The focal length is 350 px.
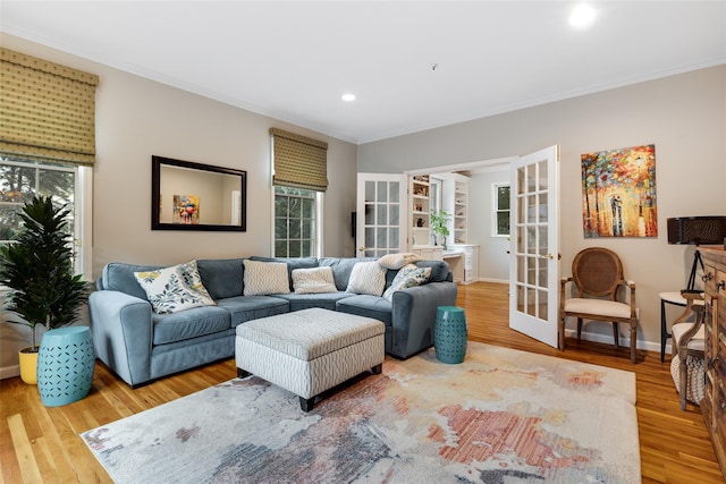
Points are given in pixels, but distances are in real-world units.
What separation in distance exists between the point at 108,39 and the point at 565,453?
4.08m

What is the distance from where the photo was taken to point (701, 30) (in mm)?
2557

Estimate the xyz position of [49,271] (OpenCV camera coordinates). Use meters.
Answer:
(-2.21, 0.21, 2.50)

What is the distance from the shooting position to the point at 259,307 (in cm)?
320

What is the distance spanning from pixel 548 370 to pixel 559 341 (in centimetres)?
64

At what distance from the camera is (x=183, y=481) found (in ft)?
5.00

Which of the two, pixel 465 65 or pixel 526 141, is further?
pixel 526 141

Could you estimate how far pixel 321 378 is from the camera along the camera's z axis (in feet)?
7.09

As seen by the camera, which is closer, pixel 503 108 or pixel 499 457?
pixel 499 457

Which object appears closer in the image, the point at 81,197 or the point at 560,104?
the point at 81,197

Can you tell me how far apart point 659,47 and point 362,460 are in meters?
3.64

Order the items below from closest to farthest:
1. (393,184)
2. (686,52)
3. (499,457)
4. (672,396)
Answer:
1. (499,457)
2. (672,396)
3. (686,52)
4. (393,184)

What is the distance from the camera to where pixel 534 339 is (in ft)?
11.9

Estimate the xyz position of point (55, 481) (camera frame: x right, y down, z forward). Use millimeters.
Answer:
(-1341, 1042, 1544)

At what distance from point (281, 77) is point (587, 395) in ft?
11.8

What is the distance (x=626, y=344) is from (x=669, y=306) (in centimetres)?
51

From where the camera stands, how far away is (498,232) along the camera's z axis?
7.84 m

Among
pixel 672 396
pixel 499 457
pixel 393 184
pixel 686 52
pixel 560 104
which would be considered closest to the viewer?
pixel 499 457

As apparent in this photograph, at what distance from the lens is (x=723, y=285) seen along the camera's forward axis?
166cm

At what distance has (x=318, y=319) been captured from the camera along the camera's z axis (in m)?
2.63

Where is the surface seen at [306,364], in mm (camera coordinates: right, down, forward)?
(-331, 722, 2090)

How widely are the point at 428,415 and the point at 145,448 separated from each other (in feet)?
4.91

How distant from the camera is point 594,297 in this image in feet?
11.6
